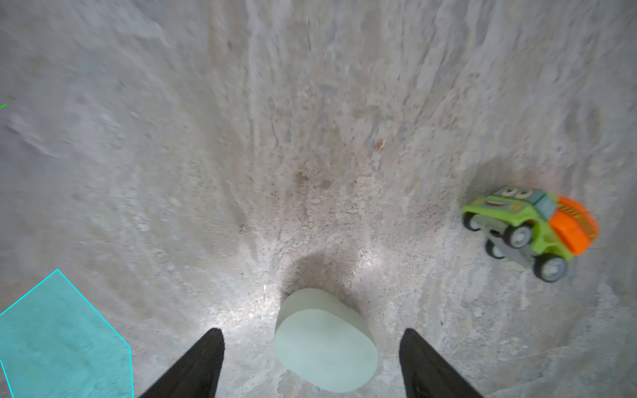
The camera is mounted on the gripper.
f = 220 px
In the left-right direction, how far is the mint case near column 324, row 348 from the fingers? Right by 0.8 cm
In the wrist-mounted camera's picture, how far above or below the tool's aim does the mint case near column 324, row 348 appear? Down by 2.5 cm
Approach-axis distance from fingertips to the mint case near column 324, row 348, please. 1.2 cm
